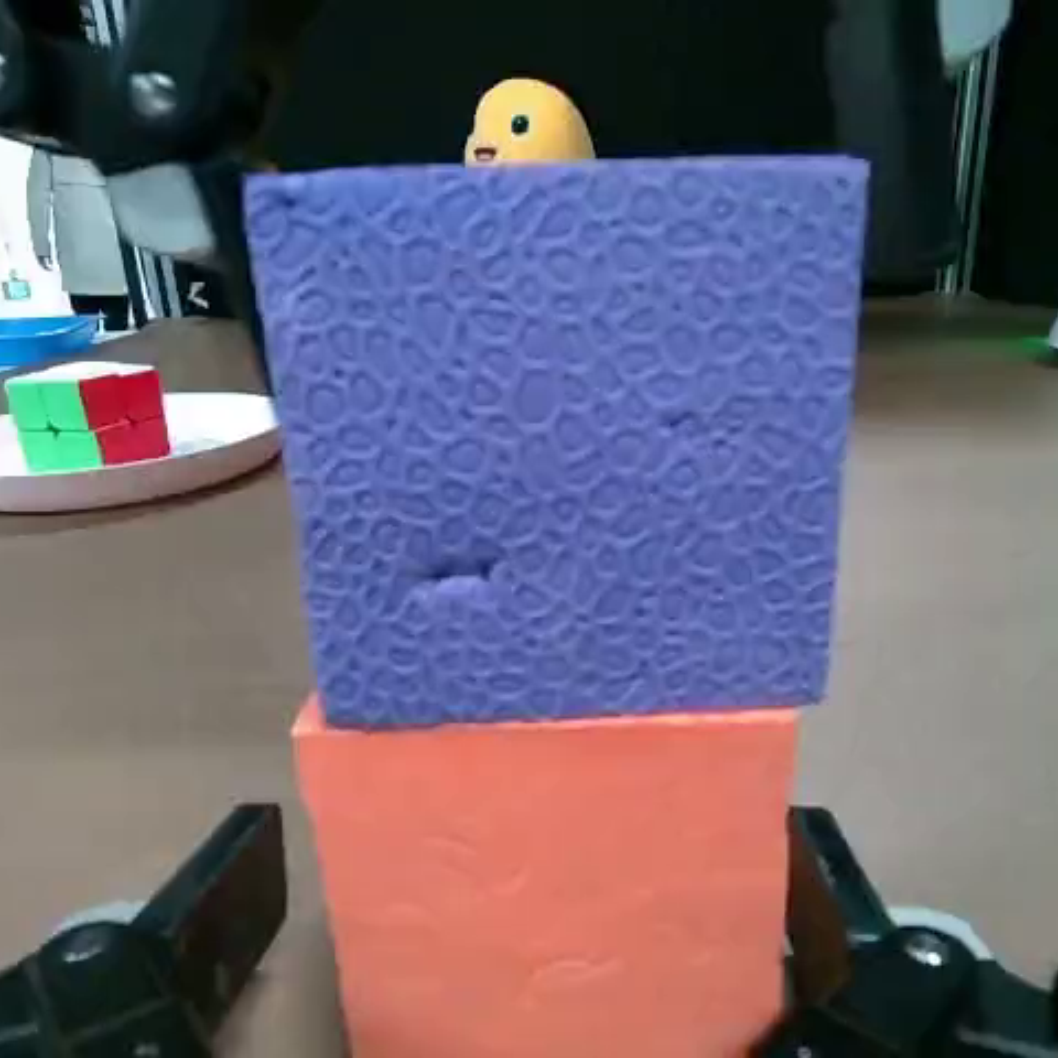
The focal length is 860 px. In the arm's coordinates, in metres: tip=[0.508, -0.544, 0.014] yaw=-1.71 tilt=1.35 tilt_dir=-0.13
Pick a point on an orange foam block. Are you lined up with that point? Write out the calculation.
Orange foam block: pixel (549, 882)
Going straight down, the gripper lands at: (546, 892)
Error right in the picture ≈ 0.006 m
Error up in the picture ≈ -0.042 m
Picture right, in the arm's axes = (cos(yaw), sin(yaw)) = (cos(-1.71), sin(-1.71)) = (-0.139, -0.990)
Picture up, in the arm's axes = (-sin(yaw), cos(yaw)) = (0.990, -0.139)
Move = error right × picture right + error up × picture up = 0.006 × (-0.139, -0.990) + (-0.042) × (0.990, -0.139) = (-0.042, 0.000) m
New position = tip + move = (0.508, -0.544) + (-0.042, 0.000) = (0.466, -0.544) m
Length of the move = √((-0.042)² + 0.000²) = 0.042 m
Lined up (within 0.02 m)? 0.042 ≥ 0.02, so no
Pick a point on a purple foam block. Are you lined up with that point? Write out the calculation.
Purple foam block: pixel (571, 430)
Going straight down, the gripper lands at: (546, 892)
Error right in the picture ≈ 0.012 m
Error up in the picture ≈ -0.042 m (measured parallel to the ground, though from here the point appears above the landing spot)
Picture right, in the arm's axes = (cos(yaw), sin(yaw)) = (cos(-1.71), sin(-1.71)) = (-0.139, -0.990)
Picture up, in the arm's axes = (-sin(yaw), cos(yaw)) = (0.990, -0.139)
Move = error right × picture right + error up × picture up = 0.012 × (-0.139, -0.990) + (-0.042) × (0.990, -0.139) = (-0.043, -0.006) m
New position = tip + move = (0.508, -0.544) + (-0.043, -0.006) = (0.465, -0.550) m
Length of the move = √((-0.043)² + (-0.006)²) = 0.043 m
Lined up (within 0.02 m)? 0.043 ≥ 0.02, so no
